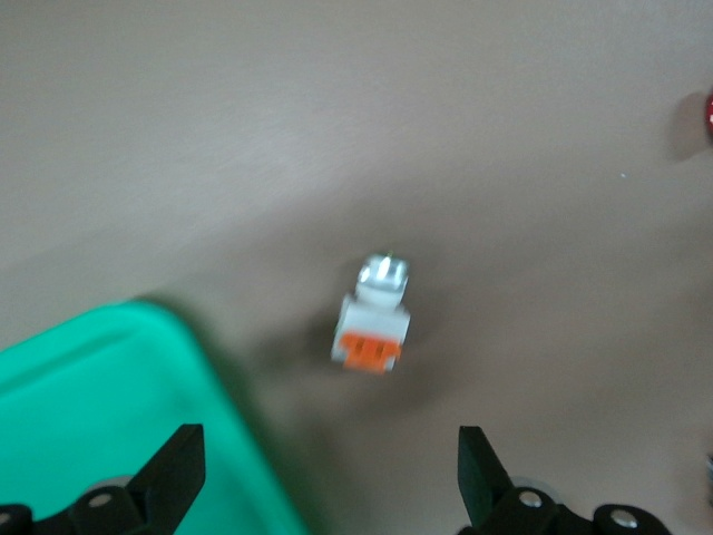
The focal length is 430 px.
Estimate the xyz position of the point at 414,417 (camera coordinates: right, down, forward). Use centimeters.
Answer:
(3.7, 9.9, 29.3)

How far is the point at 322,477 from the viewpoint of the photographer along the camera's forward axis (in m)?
0.292

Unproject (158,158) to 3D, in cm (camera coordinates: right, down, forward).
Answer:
(-11.5, -6.5, 24.5)

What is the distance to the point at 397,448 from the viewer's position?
0.295m

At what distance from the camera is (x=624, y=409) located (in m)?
0.311

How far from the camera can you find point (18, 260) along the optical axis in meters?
0.246

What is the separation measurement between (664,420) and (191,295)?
0.346 m

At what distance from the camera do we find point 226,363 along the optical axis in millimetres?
271

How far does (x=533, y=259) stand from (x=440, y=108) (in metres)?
0.113

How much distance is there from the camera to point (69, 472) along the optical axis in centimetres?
27.1

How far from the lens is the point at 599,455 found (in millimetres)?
315

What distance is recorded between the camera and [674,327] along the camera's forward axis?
1.000ft

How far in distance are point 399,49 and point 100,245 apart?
0.683 feet

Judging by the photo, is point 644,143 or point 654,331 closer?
point 644,143

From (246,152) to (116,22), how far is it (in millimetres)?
94

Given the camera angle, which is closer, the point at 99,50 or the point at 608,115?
the point at 99,50

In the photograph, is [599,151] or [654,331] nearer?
[599,151]

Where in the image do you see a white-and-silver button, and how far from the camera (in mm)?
(373, 318), 249 mm
